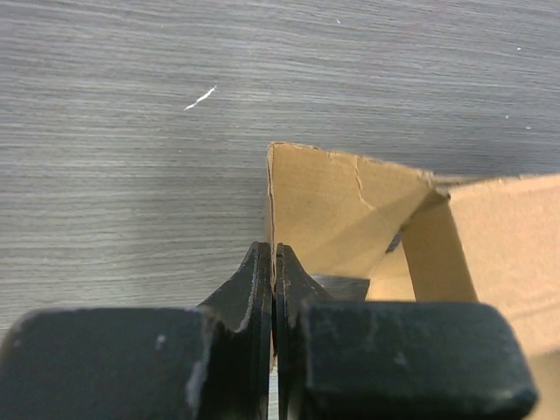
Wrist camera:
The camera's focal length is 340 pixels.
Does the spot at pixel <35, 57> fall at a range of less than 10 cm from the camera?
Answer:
Nope
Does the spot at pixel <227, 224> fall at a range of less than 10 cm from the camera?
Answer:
Nope
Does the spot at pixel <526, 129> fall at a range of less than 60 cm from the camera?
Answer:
Yep
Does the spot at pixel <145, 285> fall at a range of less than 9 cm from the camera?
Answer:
Nope
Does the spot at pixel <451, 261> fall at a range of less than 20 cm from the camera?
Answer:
Yep
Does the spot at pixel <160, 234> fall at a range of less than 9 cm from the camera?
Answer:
Nope
